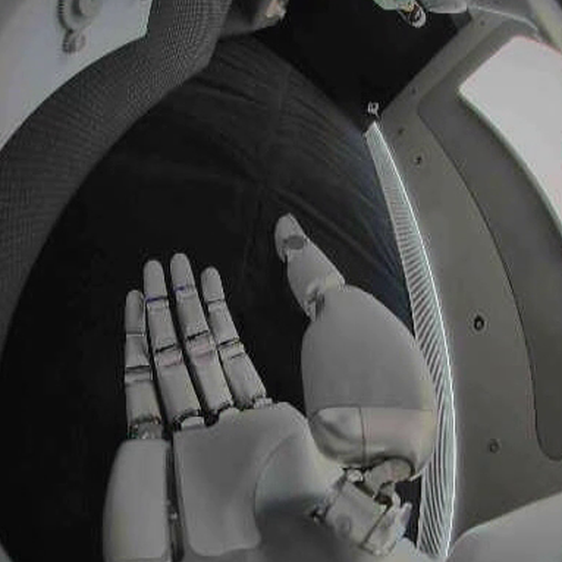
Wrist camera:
Query: I want to know how far pixel 433,212 is from the camera.
Result: 1.44 meters
Query: camera to pixel 297,135 distance pls
Result: 1.15 meters
Query: Say the depth of pixel 392,159.
Result: 1.91 meters
